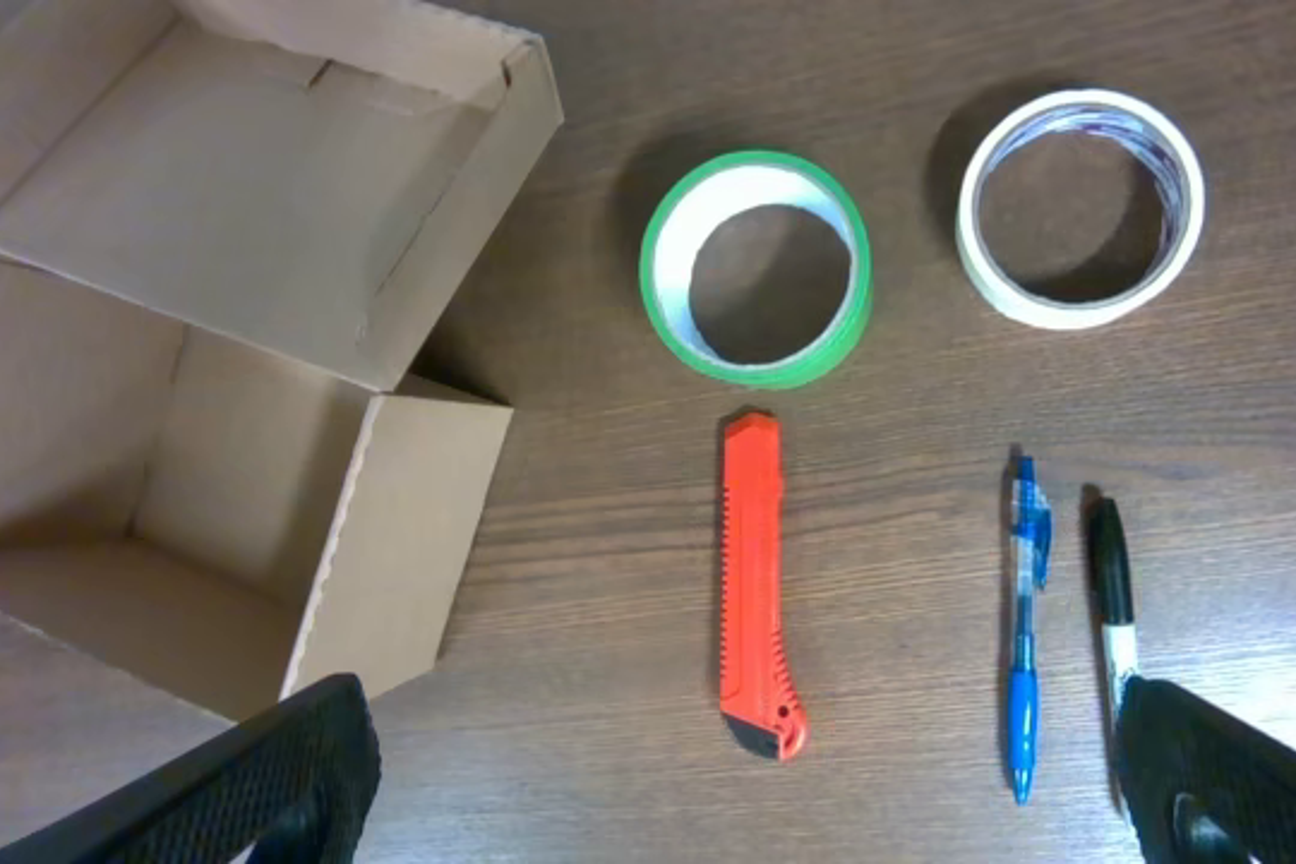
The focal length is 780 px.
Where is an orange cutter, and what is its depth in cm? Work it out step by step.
Position in the image: (752, 577)
Edges: (735, 418), (768, 755)
Span in pixels = √((768 - 735)² + (755 - 418)²) = 339 px
Real span ≈ 14.7 cm
Distance from the camera = focal length × real span / span in pixels = 780 × 14.7 / 339 = 33.8 cm
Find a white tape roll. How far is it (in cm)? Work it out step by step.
Position in the image: (1083, 308)
Edges: (958, 210), (1206, 210)
Span in pixels = 1206 - 958 = 248 px
Real span ≈ 9.2 cm
Distance from the camera = focal length × real span / span in pixels = 780 × 9.2 / 248 = 28.9 cm
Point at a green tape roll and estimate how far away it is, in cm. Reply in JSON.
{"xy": [759, 368], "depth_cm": 29.7}
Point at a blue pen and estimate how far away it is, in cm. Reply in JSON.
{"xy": [1023, 649], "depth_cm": 32.4}
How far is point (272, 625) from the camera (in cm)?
36.8
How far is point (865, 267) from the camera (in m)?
0.292
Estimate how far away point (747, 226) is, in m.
0.350
